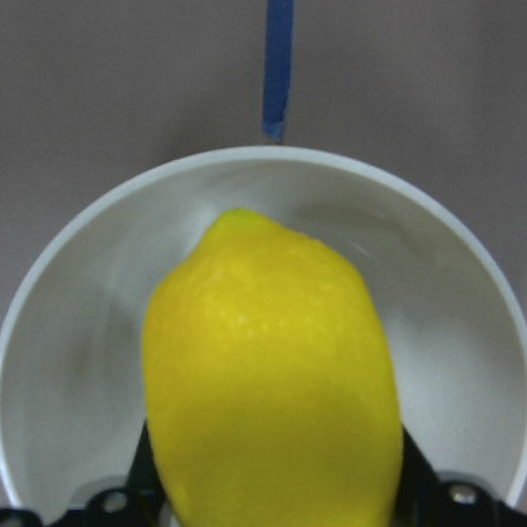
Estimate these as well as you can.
<question>Shift the hand to face the bowl at 78,316: how much over and up or down?</question>
<answer>Left by 6.2 cm and up by 3.3 cm.</answer>
<question>How far off are the gripper fingertips from the lemon at 274,370?</question>
<answer>4.8 cm.</answer>
<question>From the tips of the fingers, how far forward along the approach axis is the bowl at 78,316?</question>
<answer>2.1 cm.</answer>
